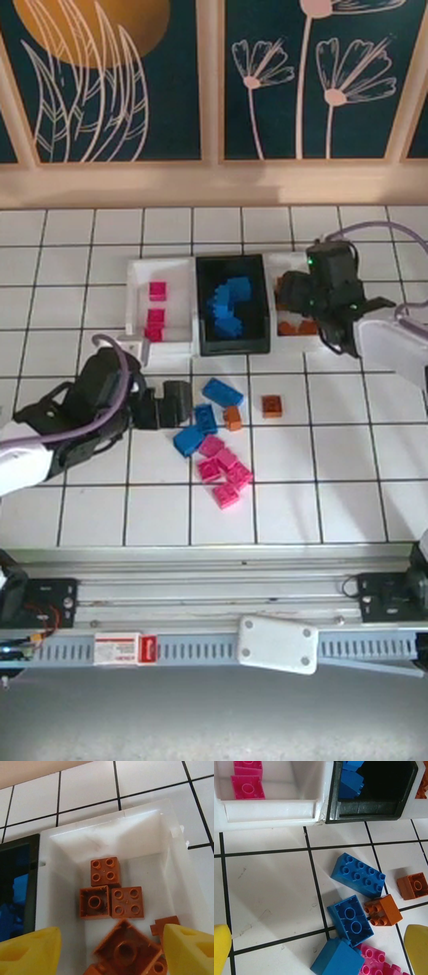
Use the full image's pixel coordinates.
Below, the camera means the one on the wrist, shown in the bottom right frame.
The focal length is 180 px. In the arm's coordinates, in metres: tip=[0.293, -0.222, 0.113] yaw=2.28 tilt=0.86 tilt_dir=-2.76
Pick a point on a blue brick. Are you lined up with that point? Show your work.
Blue brick: at (337, 957)
Where the gripper would land if lowered vertically: (282, 932)
Gap right in the image ≈ 0.048 m
Gap up in the image ≈ -0.023 m
Image right, in the arm's axes = (cos(yaw), sin(yaw)) = (cos(2.28), sin(2.28)) = (-0.651, 0.759)
Image up, in the arm's axes = (-sin(yaw), cos(yaw)) = (-0.759, -0.651)
Move = gap right · image right + gap up · image up = 0.048 · (-0.651, 0.759) + (-0.023) · (-0.759, -0.651) = (-0.014, 0.051) m
Target = tip + move = (0.293, -0.222) + (-0.014, 0.051) = (0.279, -0.171) m
Distance to move = √((-0.014)² + 0.051²) = 0.053 m
Lined up (within 0.02 m)? 0.053 ≥ 0.02, so no
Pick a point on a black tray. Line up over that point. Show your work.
Black tray: at (368, 809)
Where the gripper would land if lowered vertically: (282, 932)
Gap right in the image ≈ 0.096 m
Gap up in the image ≈ 0.148 m
Image right, in the arm's axes = (cos(yaw), sin(yaw)) = (cos(2.28), sin(2.28)) = (-0.651, 0.759)
Image up, in the arm's axes = (-sin(yaw), cos(yaw)) = (-0.759, -0.651)
Move = gap right · image right + gap up · image up = 0.096 · (-0.651, 0.759) + 0.148 · (-0.759, -0.651) = (-0.175, -0.023) m
Target = tip + move = (0.293, -0.222) + (-0.175, -0.023) = (0.118, -0.245) m
Distance to move = √((-0.175)² + (-0.023)²) = 0.177 m
Already lined up (within 0.02 m)? 0.177 ≥ 0.02, so no
